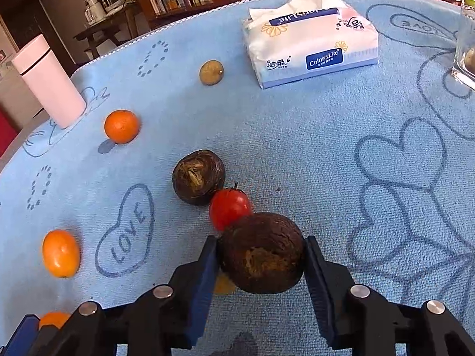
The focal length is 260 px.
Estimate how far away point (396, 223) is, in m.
0.137
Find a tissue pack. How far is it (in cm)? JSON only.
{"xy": [310, 39], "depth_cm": 20.3}
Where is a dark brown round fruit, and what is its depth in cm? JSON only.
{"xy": [261, 259], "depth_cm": 10.5}
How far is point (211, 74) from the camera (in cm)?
25.5
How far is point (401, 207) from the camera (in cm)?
14.1
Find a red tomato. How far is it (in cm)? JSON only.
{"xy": [229, 208], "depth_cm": 15.1}
